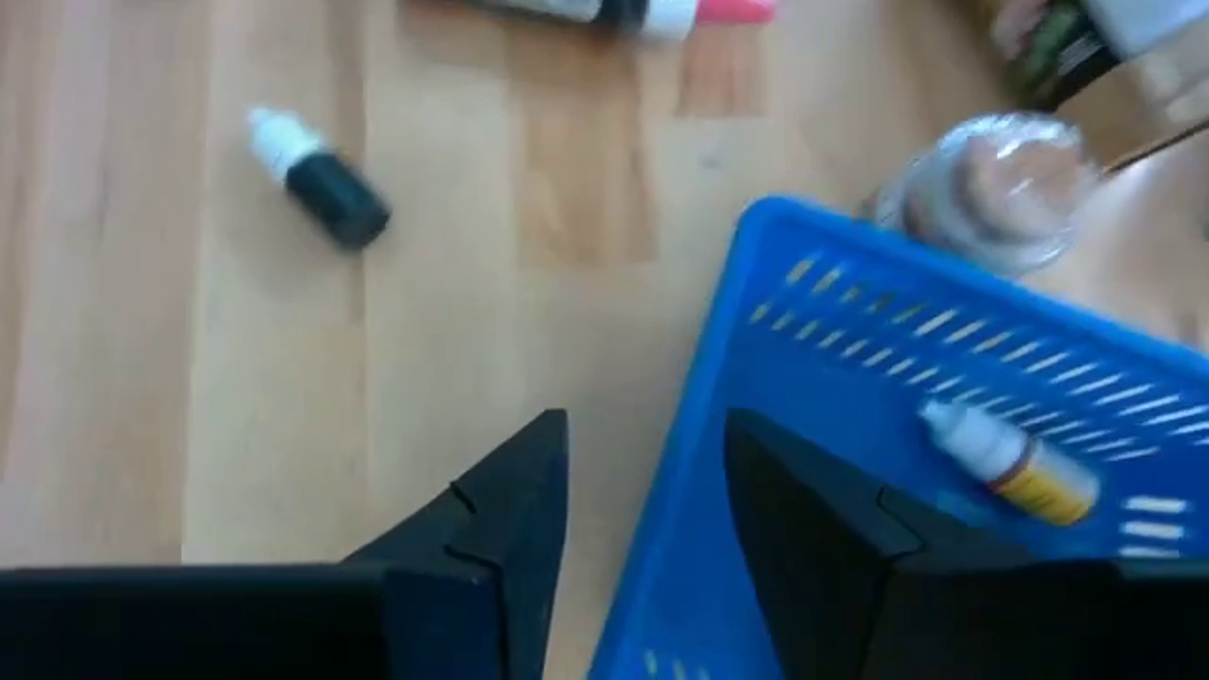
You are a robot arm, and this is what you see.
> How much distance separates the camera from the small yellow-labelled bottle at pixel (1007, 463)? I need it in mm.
164 millimetres.
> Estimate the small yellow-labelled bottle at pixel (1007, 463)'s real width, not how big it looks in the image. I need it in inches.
0.7 inches.
